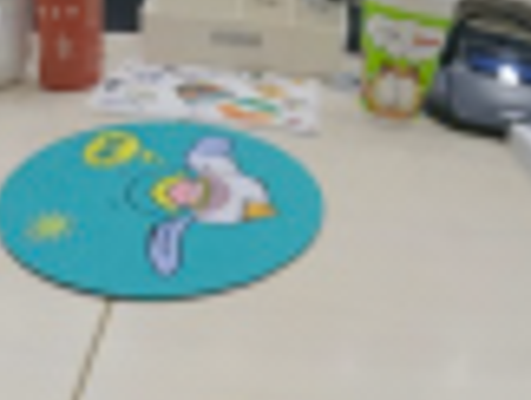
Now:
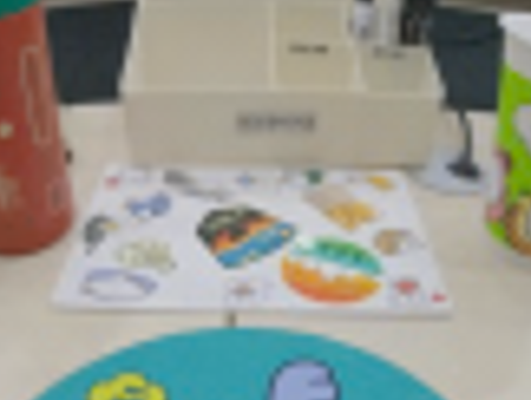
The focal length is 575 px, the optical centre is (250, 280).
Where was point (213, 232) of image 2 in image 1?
[184, 90]
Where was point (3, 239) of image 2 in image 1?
[56, 77]
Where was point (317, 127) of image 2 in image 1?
[262, 44]
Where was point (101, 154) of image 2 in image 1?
[122, 54]
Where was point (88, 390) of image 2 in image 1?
[95, 136]
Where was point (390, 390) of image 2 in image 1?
[263, 150]
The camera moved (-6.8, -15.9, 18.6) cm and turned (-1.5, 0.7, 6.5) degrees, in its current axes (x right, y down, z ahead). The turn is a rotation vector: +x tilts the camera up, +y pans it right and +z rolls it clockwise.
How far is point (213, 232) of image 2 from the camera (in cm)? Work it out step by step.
Same point in image 1: (184, 90)
Lens distortion: too large to triangulate
Depth ~ 33.6 cm
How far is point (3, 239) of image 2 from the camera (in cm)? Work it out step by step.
Same point in image 1: (56, 77)
Lens distortion: too large to triangulate
Depth ~ 31.2 cm
